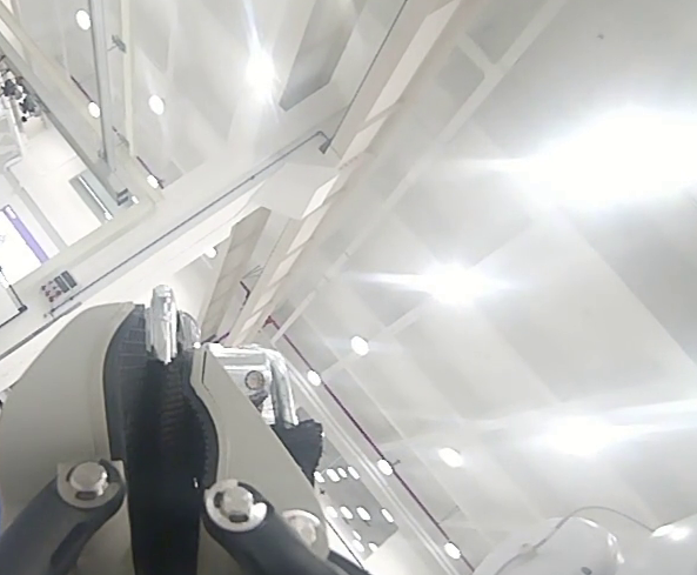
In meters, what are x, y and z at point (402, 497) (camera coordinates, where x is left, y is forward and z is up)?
(-0.721, 7.462, -2.697)

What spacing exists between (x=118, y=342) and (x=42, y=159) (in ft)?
23.531

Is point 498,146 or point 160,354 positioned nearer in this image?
point 160,354

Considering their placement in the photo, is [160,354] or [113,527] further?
[160,354]

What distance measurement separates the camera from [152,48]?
245.95 inches

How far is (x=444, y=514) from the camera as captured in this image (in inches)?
291.13

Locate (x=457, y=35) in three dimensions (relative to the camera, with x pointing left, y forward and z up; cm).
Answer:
(-67.9, 423.3, 163.9)

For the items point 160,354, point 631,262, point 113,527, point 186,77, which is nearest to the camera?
point 113,527

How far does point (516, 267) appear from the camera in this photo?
197.49 inches

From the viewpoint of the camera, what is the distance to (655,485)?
17.991 ft

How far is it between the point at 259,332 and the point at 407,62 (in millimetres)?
4359

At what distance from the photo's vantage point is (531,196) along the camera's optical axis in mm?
4478

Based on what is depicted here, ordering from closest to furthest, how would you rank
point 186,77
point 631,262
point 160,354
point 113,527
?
point 113,527
point 160,354
point 631,262
point 186,77

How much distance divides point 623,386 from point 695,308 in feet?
3.228

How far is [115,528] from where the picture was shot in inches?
3.49

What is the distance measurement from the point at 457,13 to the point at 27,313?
399.5 cm

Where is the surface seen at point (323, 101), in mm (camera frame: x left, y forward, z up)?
(214, 4911, 1505)

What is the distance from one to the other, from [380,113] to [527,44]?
41.19 inches

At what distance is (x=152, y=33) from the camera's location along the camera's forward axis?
6104 mm

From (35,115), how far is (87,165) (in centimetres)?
91.8

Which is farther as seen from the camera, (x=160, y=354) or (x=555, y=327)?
(x=555, y=327)

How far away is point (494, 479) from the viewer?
6.760m

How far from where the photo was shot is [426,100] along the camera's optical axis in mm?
4824
